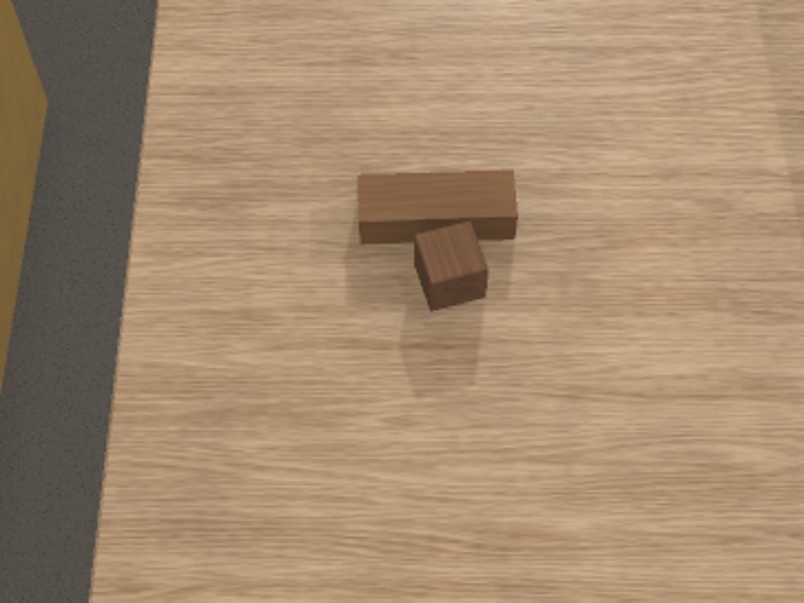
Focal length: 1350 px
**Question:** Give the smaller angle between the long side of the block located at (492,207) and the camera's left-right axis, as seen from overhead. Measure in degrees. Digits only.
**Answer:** 2

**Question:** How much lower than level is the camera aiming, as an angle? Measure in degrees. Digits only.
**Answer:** 61

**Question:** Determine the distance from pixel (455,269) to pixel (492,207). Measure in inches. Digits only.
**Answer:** 2

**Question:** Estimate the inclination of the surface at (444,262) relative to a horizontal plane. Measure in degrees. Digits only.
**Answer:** 0

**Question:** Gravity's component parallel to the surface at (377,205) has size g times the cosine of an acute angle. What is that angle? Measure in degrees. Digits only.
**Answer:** 90

